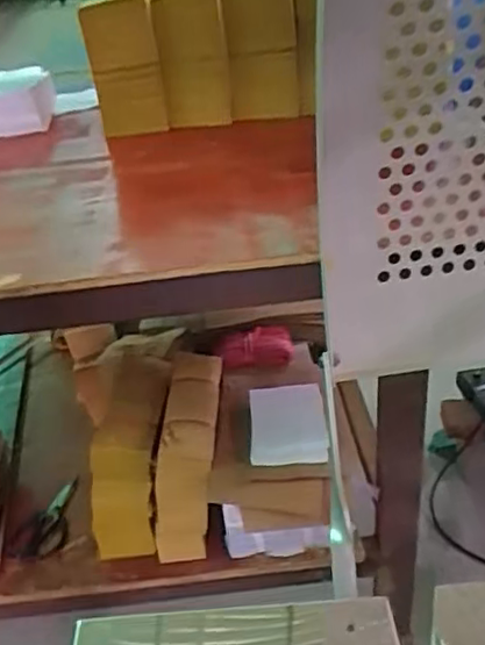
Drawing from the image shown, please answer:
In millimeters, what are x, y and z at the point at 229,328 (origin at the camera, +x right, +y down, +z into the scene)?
(-23, 11, 1256)

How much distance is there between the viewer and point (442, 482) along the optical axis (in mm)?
1591

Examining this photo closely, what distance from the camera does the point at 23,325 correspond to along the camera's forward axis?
2.720ft

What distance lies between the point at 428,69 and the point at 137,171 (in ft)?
1.936

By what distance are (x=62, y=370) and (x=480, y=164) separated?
3.707ft

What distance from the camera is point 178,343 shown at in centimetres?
125.9

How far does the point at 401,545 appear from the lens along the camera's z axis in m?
1.084

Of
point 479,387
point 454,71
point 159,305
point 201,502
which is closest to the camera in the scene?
point 454,71

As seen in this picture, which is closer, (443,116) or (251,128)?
(443,116)

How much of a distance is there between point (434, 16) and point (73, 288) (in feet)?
1.513

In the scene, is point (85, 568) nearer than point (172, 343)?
Yes

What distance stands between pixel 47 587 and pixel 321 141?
810 mm

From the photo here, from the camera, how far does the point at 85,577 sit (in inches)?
41.79

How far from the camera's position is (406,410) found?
3.217ft

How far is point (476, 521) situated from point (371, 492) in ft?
2.218

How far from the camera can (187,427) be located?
1.030 meters

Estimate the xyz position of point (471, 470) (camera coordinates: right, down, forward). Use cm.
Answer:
(50.6, 32.7, 155.3)

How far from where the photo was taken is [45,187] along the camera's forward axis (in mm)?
1070

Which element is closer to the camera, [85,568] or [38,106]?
[85,568]

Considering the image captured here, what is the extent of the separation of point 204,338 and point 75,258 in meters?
0.436

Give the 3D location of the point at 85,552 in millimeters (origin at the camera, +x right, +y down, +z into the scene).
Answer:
(-256, 375, 1120)

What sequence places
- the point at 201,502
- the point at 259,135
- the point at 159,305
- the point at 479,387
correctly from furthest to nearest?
the point at 479,387
the point at 259,135
the point at 201,502
the point at 159,305

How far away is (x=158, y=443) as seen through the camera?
1.017 m
